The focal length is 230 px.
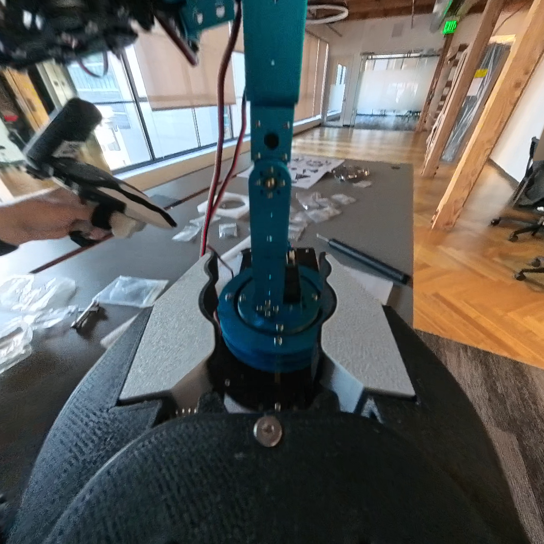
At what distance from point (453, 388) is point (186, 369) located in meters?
0.07

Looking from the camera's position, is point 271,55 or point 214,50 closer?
point 271,55

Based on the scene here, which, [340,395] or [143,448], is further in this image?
[340,395]

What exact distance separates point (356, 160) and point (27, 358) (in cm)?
115.8

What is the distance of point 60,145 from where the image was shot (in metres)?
0.29

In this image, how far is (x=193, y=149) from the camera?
4618mm

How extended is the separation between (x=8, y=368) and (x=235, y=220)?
0.43 meters

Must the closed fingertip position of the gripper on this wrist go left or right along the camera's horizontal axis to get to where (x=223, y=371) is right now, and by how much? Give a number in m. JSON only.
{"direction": "left", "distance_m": 0.050}

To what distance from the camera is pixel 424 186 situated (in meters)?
3.89

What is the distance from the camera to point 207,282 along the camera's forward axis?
104mm

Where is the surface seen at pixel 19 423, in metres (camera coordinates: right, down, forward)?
(-0.238, 0.142, 0.214)

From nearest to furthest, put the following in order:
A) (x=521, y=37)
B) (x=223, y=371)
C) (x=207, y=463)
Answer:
(x=207, y=463)
(x=223, y=371)
(x=521, y=37)

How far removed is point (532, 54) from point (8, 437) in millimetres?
3233

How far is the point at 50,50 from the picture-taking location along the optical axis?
0.11 m

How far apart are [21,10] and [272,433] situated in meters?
0.18

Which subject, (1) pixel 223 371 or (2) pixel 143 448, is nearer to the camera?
(2) pixel 143 448

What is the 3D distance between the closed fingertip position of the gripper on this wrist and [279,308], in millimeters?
64

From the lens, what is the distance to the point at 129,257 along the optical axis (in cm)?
43.0

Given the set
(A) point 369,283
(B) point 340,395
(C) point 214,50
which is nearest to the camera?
(B) point 340,395

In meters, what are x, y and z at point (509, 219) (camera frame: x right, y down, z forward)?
(2.816, -0.624, 2.708)

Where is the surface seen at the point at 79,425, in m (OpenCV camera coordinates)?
(-0.046, 0.037, 0.055)

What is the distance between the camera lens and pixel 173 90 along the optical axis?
371.8 cm

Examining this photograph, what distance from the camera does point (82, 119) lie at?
0.916 feet

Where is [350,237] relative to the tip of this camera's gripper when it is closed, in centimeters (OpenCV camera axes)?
(16.8, -5.9, 33.3)

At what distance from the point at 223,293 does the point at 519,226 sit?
3986 millimetres

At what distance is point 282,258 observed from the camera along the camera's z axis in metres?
0.16

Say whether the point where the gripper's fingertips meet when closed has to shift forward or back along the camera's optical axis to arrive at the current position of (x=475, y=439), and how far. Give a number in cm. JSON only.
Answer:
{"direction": "back", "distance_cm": 10.1}
